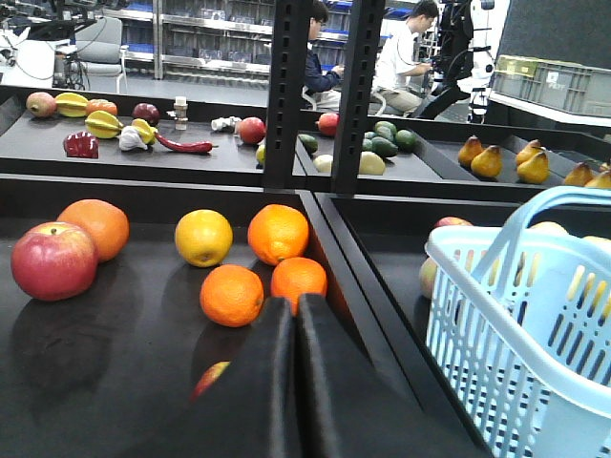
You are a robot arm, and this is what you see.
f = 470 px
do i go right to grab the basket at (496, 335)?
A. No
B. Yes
B
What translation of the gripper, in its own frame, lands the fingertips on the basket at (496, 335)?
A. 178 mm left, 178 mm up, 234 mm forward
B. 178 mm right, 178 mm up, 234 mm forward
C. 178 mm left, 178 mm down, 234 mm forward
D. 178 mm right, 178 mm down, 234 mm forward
D
